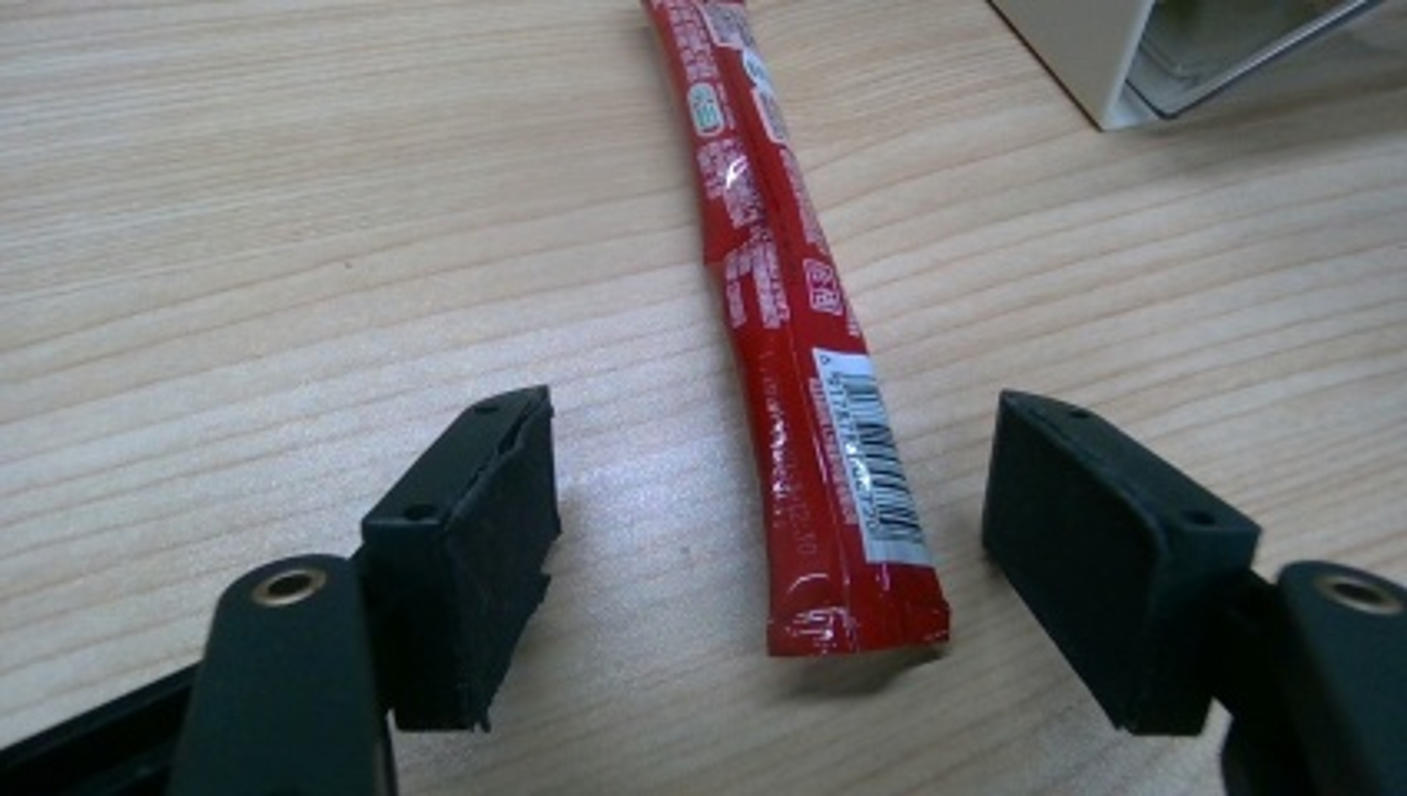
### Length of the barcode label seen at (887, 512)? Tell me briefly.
Best guess, 3.2 cm.

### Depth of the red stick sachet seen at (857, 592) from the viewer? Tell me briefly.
I'd say 9.2 cm.

